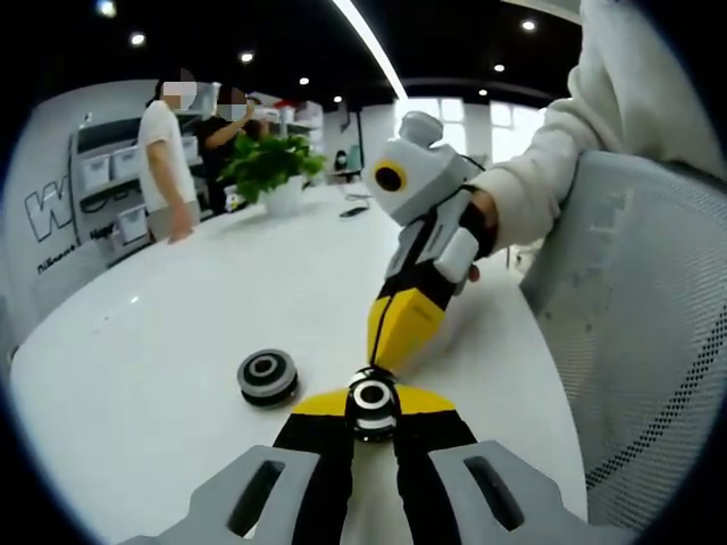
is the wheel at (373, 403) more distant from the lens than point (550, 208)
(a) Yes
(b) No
b
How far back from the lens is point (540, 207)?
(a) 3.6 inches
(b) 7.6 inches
b
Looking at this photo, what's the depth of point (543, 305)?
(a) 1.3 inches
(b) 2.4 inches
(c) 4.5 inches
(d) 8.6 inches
d
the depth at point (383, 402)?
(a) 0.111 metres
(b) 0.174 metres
a
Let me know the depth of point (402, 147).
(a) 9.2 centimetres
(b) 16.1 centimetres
b
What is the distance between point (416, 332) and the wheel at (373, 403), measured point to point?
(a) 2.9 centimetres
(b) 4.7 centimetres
b
